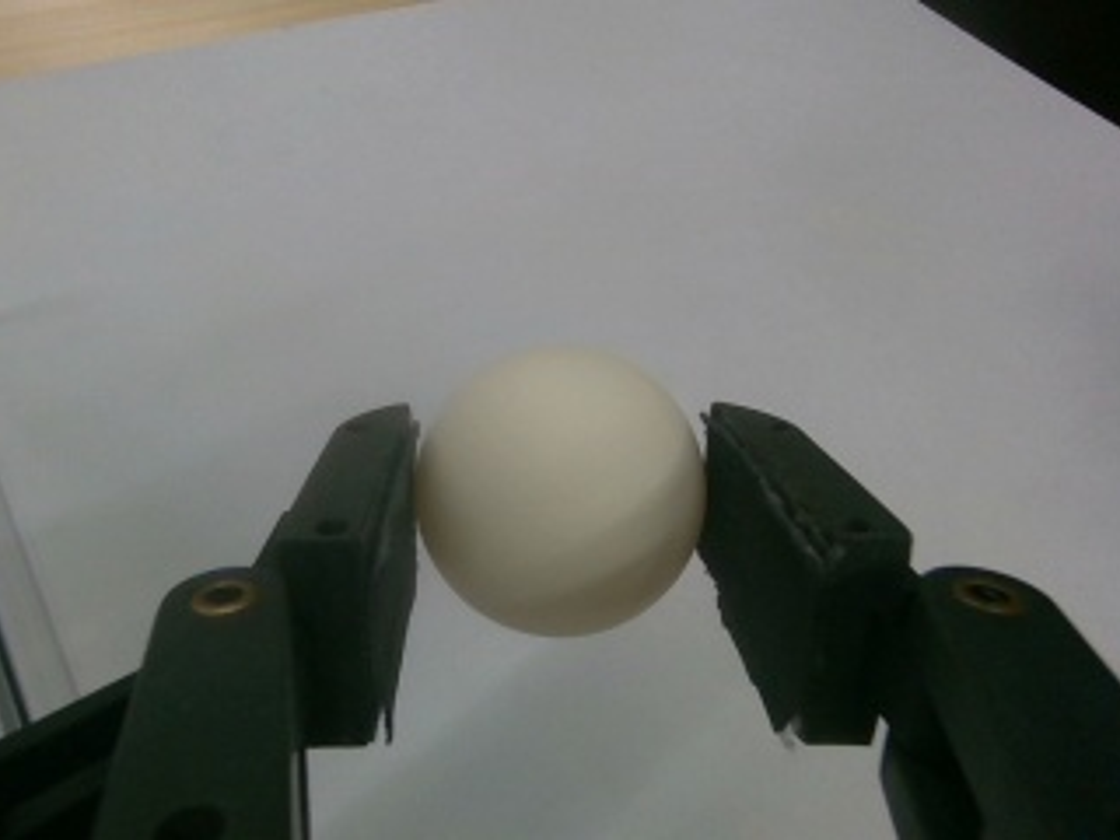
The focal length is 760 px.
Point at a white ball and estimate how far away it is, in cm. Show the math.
Location: (596, 551)
Opposite edges: (418, 493), (701, 493)
Apparent size = 701 - 418 = 283 px
Physical size ~ 3.5 cm
Distance = focal length * physical size / apparent size = 760 * 3.5 / 283 = 9.4 cm
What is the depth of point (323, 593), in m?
0.07
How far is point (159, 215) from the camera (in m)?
0.27
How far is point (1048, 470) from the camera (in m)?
0.27
